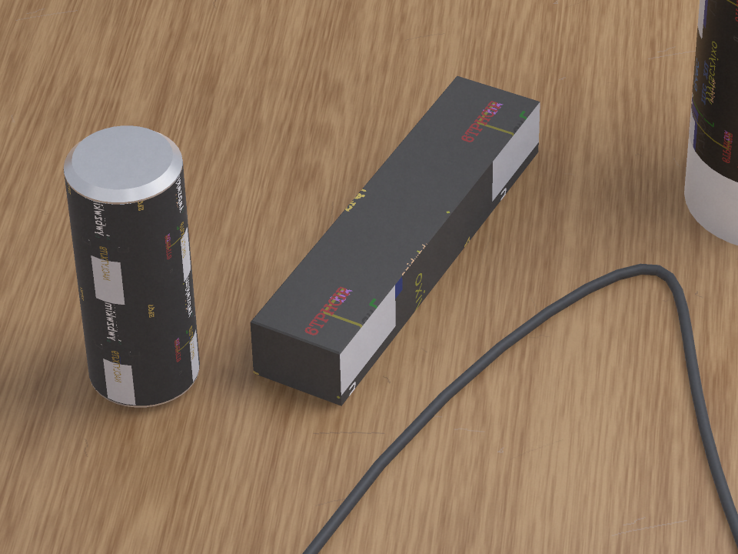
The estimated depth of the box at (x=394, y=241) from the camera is 4.2 ft.
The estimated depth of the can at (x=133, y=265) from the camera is 3.8 ft.
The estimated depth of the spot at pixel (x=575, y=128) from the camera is 4.6 ft.
